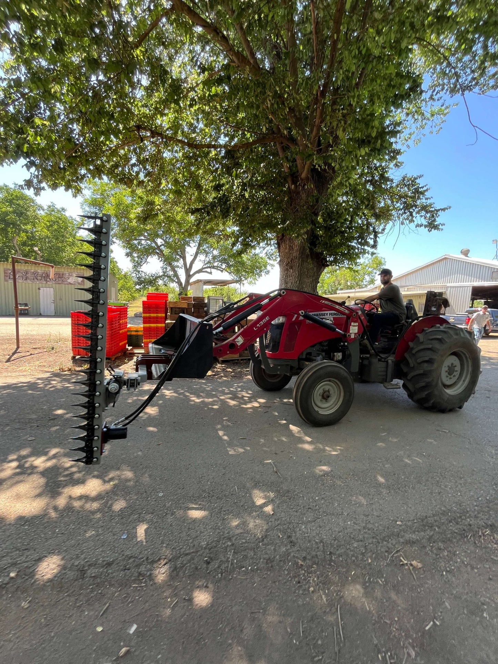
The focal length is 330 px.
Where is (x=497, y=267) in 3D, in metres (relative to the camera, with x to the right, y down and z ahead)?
(20.89, -5.41, 28.11)

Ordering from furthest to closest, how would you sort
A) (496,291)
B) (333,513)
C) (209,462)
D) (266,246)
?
(496,291)
(266,246)
(209,462)
(333,513)

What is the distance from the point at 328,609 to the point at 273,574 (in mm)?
362

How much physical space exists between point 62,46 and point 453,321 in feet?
67.0

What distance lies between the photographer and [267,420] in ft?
15.0

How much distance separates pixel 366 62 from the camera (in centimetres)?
452

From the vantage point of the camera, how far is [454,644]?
5.48 ft

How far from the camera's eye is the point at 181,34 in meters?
5.88

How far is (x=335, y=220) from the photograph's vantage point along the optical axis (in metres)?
7.53

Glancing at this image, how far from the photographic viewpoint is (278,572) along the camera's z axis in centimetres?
207

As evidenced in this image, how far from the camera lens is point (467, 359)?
5148mm

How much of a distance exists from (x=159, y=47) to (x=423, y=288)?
28.9 meters

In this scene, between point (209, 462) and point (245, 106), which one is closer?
point (209, 462)

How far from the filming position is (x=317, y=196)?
24.0ft

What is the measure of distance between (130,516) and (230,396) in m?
3.22

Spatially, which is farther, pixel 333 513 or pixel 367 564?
pixel 333 513

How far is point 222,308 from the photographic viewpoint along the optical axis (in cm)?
458

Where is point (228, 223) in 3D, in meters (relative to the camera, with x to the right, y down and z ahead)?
(-0.60, -3.14, 9.66)

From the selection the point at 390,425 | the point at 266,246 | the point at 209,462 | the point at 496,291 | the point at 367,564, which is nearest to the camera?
the point at 367,564

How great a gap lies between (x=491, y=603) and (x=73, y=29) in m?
7.14

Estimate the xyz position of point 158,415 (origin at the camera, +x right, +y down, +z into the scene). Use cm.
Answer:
(-126, 116, 466)

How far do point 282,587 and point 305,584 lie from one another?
0.15m
